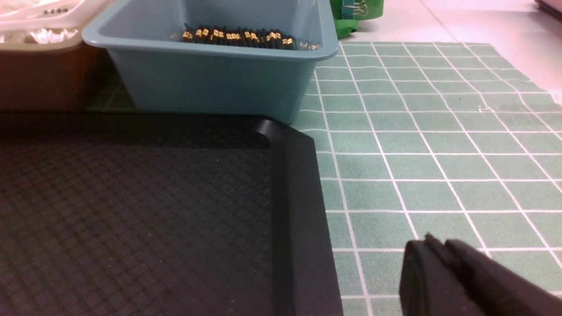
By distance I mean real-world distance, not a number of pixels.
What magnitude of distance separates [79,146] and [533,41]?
68.3cm

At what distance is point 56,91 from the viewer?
37.9 cm

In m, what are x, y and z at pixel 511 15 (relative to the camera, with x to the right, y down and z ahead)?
(0.427, -0.289, 0.769)

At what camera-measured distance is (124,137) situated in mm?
384

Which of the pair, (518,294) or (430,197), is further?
(430,197)

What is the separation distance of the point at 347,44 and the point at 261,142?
11.89 inches

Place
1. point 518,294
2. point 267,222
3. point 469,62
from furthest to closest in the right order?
point 469,62 → point 267,222 → point 518,294

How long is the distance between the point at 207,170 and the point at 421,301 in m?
0.286

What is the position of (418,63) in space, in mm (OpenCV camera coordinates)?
(182, -143, 563)

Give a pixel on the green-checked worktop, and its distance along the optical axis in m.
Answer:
(439, 145), 0.402 m

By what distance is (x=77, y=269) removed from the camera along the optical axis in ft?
0.862

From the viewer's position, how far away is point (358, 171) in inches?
14.27

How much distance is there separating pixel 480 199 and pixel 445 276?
0.908 feet

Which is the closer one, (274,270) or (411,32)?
(274,270)

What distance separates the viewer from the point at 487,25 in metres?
0.712

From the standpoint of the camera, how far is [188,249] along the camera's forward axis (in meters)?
0.280

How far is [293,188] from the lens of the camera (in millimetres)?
295

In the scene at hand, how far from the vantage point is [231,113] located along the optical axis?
40.8 cm
